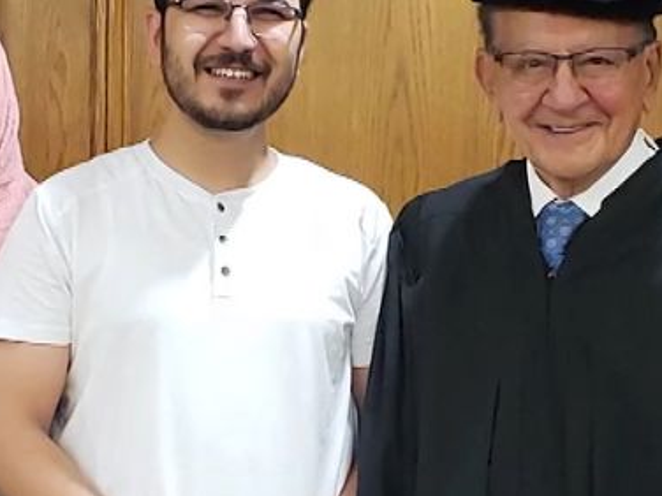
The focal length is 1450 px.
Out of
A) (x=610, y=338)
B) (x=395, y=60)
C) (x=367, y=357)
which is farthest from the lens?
(x=395, y=60)

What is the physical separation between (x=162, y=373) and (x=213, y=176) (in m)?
0.28

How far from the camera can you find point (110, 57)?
2.63 meters

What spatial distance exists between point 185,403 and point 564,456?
0.47 metres

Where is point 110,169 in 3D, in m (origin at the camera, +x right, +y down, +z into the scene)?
(-0.30, -0.11, 1.94)

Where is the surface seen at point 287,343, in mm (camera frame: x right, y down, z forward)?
(-55, 123, 1857)

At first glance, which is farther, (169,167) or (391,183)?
(391,183)

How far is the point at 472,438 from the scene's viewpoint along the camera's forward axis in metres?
1.72

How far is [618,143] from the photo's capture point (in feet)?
5.60

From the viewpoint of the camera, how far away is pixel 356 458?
6.29 ft

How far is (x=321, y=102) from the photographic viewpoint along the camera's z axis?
261cm

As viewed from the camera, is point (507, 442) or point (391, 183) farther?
point (391, 183)

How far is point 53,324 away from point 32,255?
10 centimetres

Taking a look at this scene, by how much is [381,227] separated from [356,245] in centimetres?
7

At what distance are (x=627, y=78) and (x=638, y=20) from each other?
2.7 inches

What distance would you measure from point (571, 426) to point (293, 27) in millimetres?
642

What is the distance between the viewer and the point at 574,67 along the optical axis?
1.68 meters

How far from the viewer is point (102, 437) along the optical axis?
1837 millimetres

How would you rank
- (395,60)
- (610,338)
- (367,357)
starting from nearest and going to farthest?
(610,338) → (367,357) → (395,60)

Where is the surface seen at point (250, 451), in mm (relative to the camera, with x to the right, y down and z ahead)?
(-100, 254, 1820)

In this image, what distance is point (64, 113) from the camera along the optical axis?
264cm

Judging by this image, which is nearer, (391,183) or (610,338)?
(610,338)

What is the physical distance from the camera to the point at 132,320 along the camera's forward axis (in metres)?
1.83
